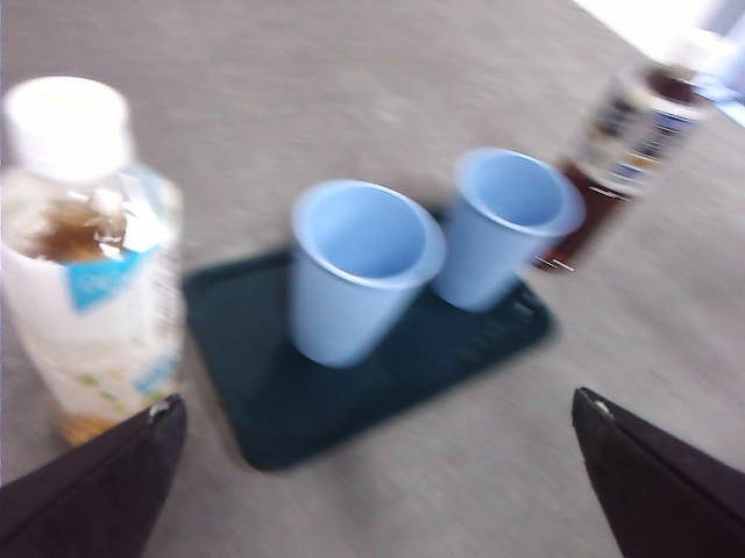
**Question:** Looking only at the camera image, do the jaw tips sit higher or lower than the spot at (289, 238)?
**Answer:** Lower.

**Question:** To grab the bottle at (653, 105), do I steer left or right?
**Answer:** Right.

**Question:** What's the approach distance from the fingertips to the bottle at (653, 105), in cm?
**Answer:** 26.5 cm.

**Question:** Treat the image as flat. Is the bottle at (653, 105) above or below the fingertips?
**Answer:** Above.

